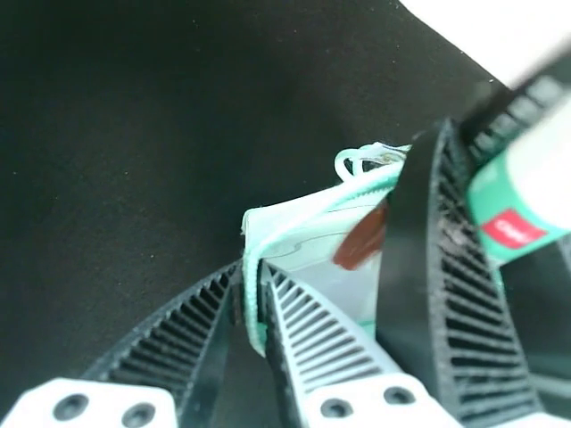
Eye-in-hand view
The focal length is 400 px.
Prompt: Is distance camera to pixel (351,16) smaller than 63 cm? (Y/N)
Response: Y

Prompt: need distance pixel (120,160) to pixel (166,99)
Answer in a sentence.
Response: My estimate is 5.4 cm.

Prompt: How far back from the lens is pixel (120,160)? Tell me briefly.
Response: 27.3 cm, roughly.

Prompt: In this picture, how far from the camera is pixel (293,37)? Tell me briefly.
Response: 30.3 cm, roughly.

